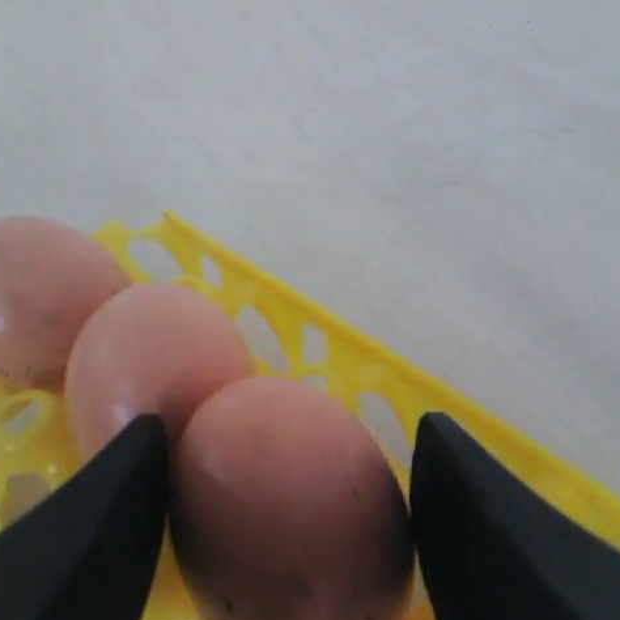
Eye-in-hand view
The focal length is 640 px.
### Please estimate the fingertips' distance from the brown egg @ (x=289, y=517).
~0.9 inches.

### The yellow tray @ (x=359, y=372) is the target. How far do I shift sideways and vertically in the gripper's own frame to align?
Right 0.8 inches and down 0.9 inches.

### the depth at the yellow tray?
~7.9 inches.

